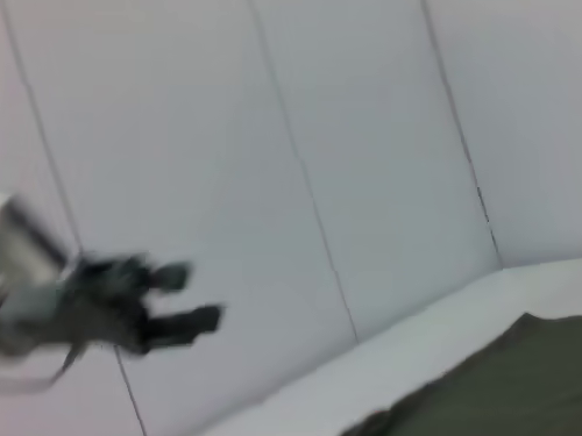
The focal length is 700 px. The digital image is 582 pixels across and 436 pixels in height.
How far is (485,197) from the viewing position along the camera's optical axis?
4.460ft

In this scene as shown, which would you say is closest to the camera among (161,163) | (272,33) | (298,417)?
(298,417)

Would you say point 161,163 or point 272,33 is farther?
point 272,33

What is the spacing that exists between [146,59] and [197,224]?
0.25 metres

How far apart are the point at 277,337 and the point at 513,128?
1.909ft

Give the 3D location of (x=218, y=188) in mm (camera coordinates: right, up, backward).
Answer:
(-110, 44, -1074)

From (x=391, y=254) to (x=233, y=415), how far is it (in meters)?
0.41

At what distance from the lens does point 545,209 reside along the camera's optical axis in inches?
49.49

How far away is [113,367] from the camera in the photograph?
93.9 centimetres

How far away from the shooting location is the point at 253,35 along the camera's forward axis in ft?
3.81

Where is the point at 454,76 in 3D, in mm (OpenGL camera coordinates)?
(317, 275, -1356)

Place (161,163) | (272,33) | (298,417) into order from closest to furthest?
(298,417), (161,163), (272,33)

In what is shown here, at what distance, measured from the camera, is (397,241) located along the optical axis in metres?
1.25

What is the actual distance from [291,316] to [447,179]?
17.34 inches

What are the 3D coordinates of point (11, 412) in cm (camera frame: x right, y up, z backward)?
(-33.3, -23.2, -86.5)

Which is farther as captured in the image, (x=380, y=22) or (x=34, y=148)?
(x=380, y=22)

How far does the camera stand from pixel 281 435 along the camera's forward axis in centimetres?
83.1

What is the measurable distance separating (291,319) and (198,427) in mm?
219

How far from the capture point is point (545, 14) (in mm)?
1178

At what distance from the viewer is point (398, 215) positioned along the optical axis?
4.138 feet

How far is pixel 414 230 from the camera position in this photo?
127.6cm

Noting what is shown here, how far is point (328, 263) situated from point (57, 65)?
1.662 feet

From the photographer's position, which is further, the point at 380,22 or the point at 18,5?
the point at 380,22
